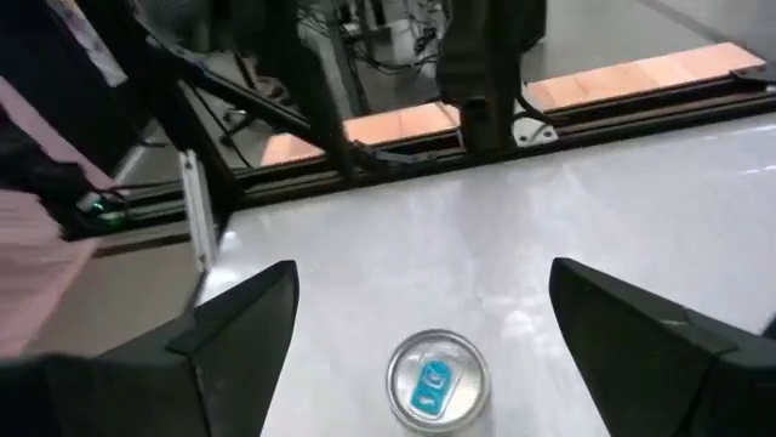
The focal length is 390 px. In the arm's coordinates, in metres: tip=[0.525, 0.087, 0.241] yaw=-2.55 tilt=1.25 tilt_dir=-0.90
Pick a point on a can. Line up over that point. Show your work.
Can: at (438, 380)
Spot straight below the gripper: below the picture
Gap right in the picture ≈ -0.009 m
Gap up in the picture ≈ 0.024 m
Picture right, in the arm's axes = (cos(yaw), sin(yaw)) = (cos(-2.55), sin(-2.55)) = (-0.830, -0.558)
Picture up, in the arm's axes = (-sin(yaw), cos(yaw)) = (0.558, -0.830)
Move = gap right × picture right + gap up × picture up = -0.009 × (-0.830, -0.558) + 0.024 × (0.558, -0.830) = (0.021, -0.015) m
Target = tip + move = (0.525, 0.087) + (0.021, -0.015) = (0.546, 0.072) m
Length of the move = √(0.021² + (-0.015)²) = 0.026 m
Lined up before the move (within 0.02 m)? 0.026 ≥ 0.02, so no
